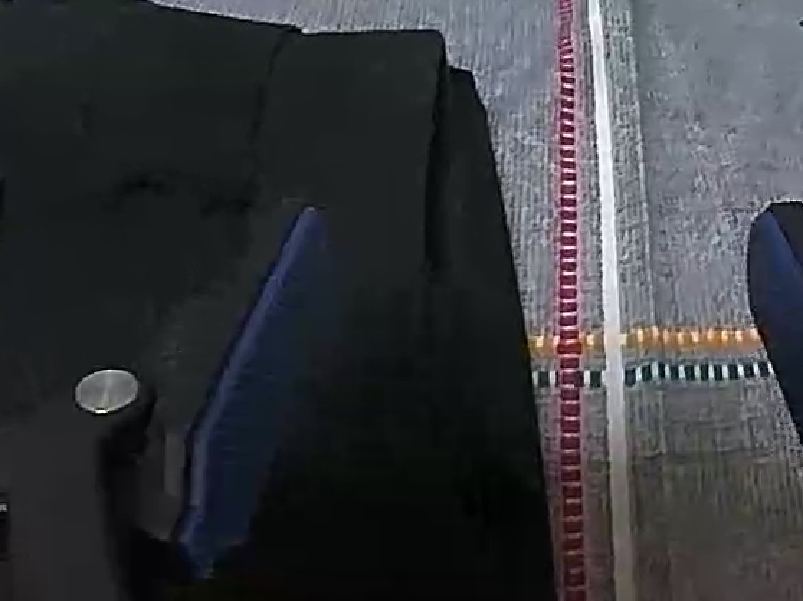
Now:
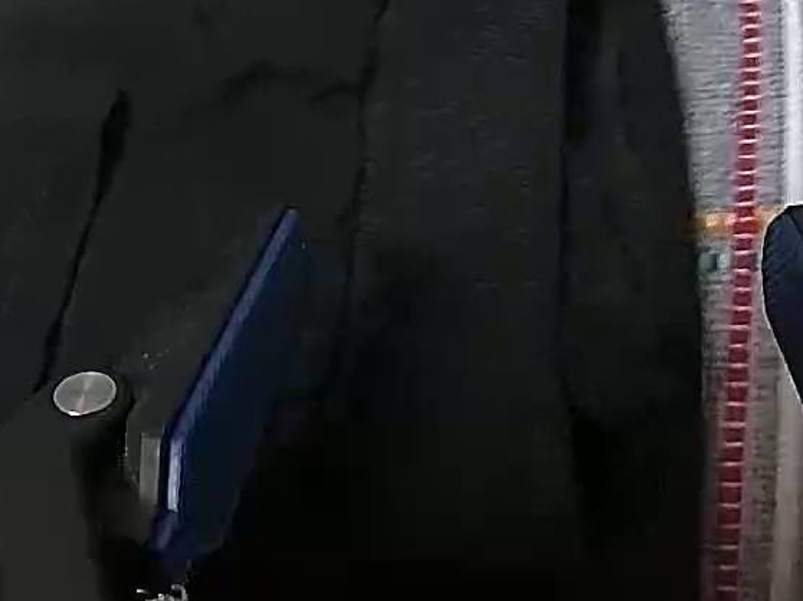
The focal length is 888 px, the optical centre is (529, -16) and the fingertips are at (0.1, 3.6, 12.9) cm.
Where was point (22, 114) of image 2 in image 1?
out of view
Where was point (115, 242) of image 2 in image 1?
out of view
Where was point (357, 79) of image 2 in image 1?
[242, 195]
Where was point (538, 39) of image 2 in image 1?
[405, 171]
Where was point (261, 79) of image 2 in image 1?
[150, 187]
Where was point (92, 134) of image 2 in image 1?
out of view
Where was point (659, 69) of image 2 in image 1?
[492, 203]
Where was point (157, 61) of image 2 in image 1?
[38, 154]
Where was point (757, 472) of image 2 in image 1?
[596, 558]
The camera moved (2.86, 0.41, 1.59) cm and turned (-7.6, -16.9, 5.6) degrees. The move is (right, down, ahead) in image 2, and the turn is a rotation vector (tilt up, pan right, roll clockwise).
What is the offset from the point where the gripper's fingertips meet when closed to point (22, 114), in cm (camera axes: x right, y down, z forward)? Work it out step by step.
Same point in image 1: out of view, so can't triangulate
Depth by eye ≈ 16.3 cm
Right of the camera ≈ -10.7 cm
Down from the camera ≈ 2.7 cm
Offset = (right, down, depth) - fingertips = (-10.7, 2.7, 16.3) - (0.1, 3.6, 12.9) = (-10.8, -0.9, 3.4) cm
Would the fingertips close on that exact spot? no
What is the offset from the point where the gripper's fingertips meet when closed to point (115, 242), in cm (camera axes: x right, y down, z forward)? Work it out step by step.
Same point in image 1: out of view, so can't triangulate
Depth by eye ≈ 14.9 cm
Right of the camera ≈ -7.8 cm
Down from the camera ≈ 4.8 cm
Offset = (right, down, depth) - fingertips = (-7.8, 4.8, 14.9) - (0.1, 3.6, 12.9) = (-7.9, 1.2, 2.0) cm
Would the fingertips close on that exact spot? no
